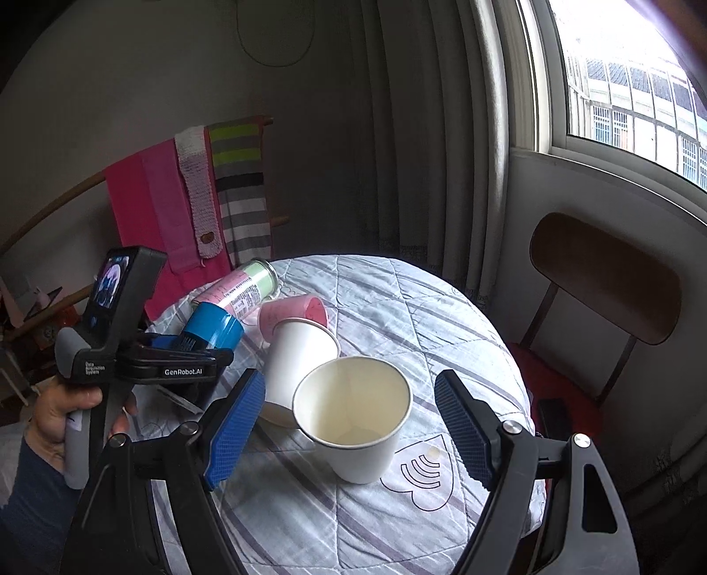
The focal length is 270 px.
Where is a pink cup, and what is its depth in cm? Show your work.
Position in the image: (308, 306)
Edge pixels: (258, 324), (324, 307)
Apparent size = √((324 − 258)² + (324 − 307)²) = 68 px
Real size ≈ 8.4 cm
Distance from the camera = focal length × real size ÷ apparent size = 270 × 8.4 ÷ 68 = 33.4 cm
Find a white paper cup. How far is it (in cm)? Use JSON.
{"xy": [300, 346], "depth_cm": 23.8}
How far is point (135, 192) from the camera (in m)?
0.784
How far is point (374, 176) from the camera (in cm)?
113.1
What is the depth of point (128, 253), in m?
0.150
